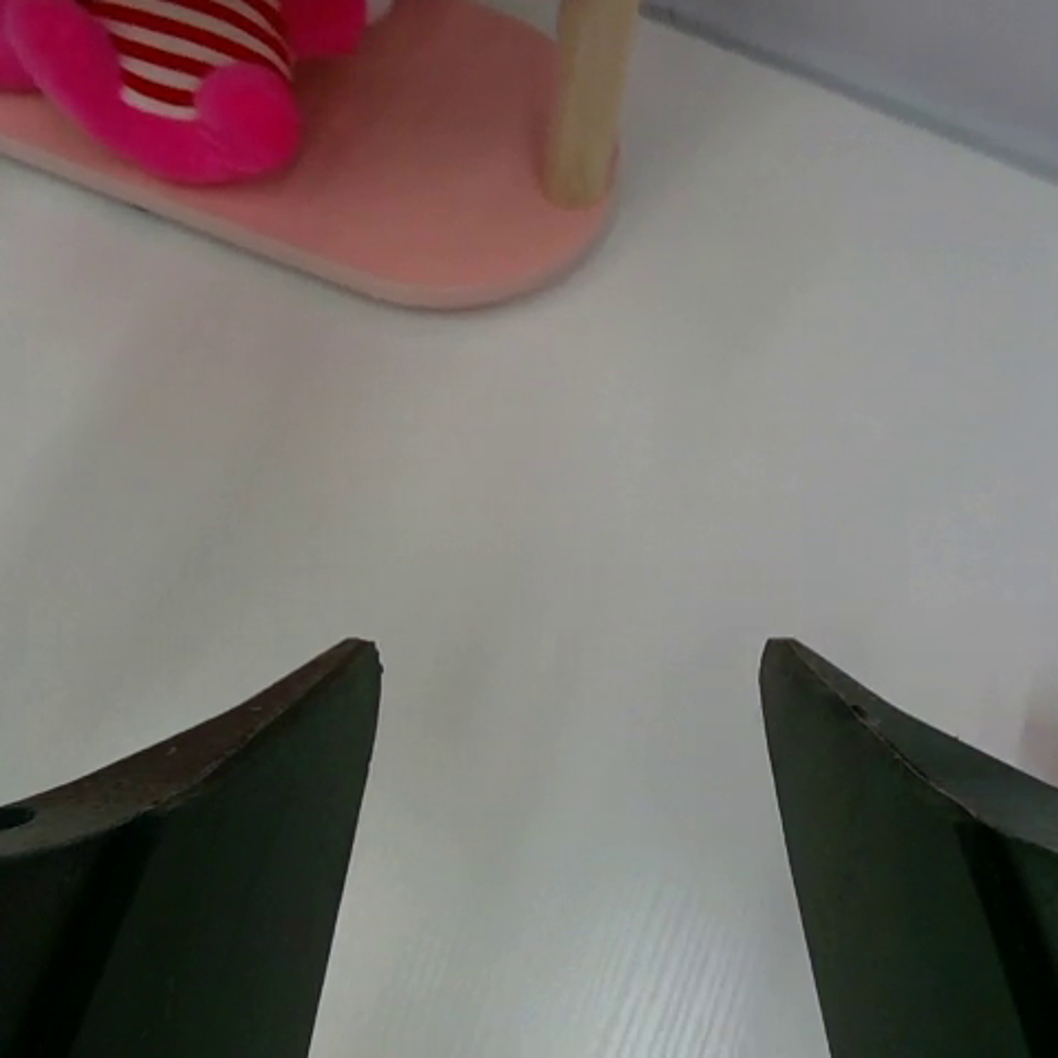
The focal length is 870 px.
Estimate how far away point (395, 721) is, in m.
0.347
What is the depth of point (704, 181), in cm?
46.5
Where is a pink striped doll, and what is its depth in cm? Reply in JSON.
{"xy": [181, 82], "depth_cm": 35.1}
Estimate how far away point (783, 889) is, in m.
0.344
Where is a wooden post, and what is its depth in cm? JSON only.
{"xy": [587, 42], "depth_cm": 33.0}
